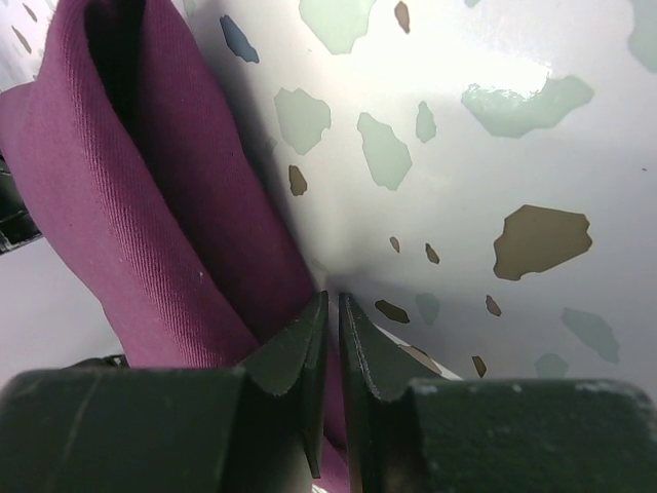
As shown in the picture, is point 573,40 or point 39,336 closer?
point 573,40

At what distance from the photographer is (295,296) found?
13.9 centimetres

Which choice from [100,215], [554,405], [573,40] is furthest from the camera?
[100,215]

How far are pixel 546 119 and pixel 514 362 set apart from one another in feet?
0.213

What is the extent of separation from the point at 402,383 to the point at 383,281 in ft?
0.188

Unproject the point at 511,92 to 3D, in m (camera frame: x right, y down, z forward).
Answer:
(0.030, -0.027, 0.068)

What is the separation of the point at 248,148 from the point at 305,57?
0.162ft

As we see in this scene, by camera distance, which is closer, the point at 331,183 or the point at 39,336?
the point at 331,183

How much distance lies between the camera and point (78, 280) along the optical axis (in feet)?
2.531

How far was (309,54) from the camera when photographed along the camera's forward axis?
0.310 feet

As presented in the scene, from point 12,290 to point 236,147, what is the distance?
791mm

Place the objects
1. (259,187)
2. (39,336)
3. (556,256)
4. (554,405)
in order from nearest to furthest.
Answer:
(554,405) < (556,256) < (259,187) < (39,336)

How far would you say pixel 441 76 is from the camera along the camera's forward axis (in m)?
0.075

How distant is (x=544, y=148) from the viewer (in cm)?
6.9

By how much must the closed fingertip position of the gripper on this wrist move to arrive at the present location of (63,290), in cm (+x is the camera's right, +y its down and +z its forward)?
(-51.9, 5.3, 61.1)

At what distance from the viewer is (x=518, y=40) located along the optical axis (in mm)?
62

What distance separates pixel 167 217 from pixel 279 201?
50 mm

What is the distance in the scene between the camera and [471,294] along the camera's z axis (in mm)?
102

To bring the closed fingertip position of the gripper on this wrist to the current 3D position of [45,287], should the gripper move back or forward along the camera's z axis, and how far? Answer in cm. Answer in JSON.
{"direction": "forward", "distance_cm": 58.3}

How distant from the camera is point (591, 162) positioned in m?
0.065

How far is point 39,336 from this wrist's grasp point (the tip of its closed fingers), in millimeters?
845

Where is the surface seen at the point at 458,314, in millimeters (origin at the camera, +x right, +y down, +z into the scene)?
(33, 17, 110)

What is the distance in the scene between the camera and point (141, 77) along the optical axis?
0.336 feet

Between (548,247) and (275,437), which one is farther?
(548,247)

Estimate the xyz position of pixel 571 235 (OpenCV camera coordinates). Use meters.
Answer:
(0.044, -0.003, 0.075)

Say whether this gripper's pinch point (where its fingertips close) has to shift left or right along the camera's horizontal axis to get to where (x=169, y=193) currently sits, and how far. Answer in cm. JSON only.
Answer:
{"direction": "left", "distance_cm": 4.5}

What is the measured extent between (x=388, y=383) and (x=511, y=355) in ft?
0.166
